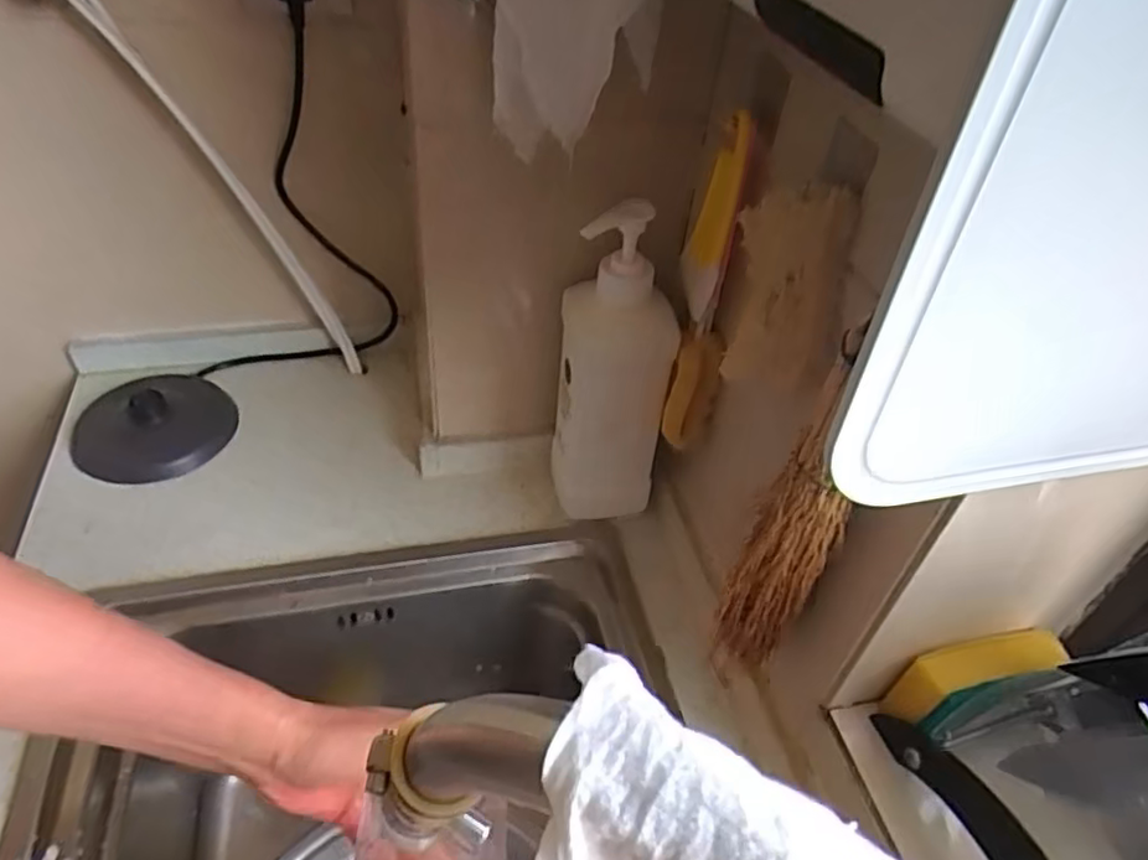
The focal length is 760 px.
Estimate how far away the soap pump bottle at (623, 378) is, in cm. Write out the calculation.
Edge pixels: (629, 198), (607, 518)
Real size ≈ 25.2 cm
Size in the image = sqrt((629 - 607)^2 + (518 - 198)^2) = 321 px
Depth = focal length * real size / size in the image = 760 * 25.2 / 321 = 59.7 cm
